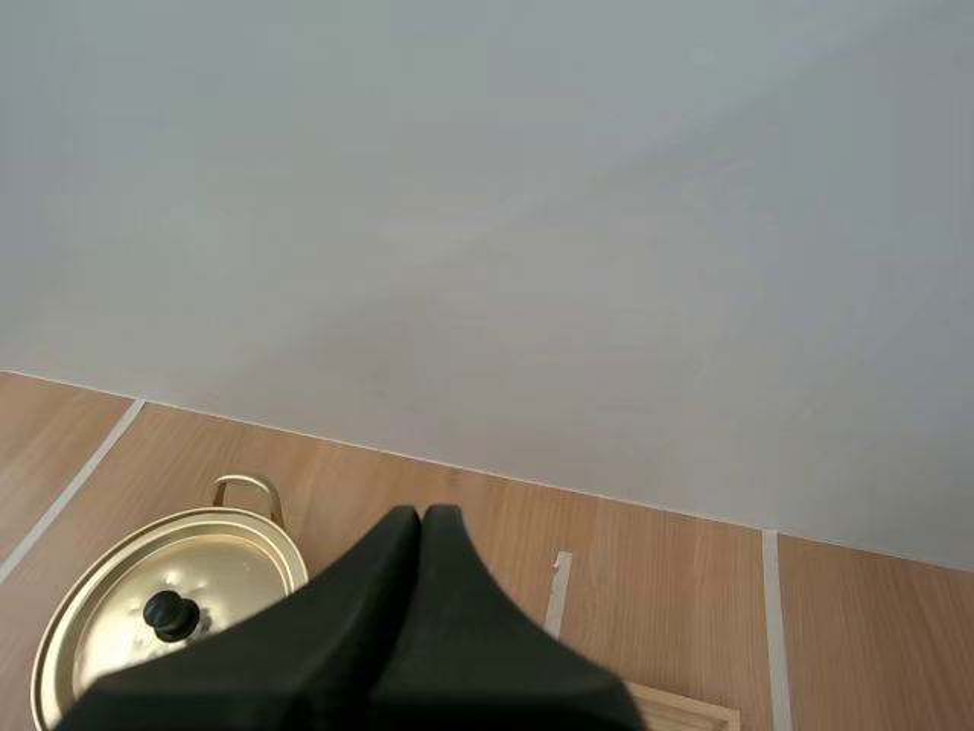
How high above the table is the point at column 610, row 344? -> About 191 mm
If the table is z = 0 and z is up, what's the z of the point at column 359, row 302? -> About 192 mm
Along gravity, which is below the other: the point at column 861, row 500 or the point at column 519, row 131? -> The point at column 861, row 500
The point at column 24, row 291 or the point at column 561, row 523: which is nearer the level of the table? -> The point at column 561, row 523
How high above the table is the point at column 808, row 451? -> About 116 mm
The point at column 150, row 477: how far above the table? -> About 0 mm
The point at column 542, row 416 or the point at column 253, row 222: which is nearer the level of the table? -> The point at column 542, row 416
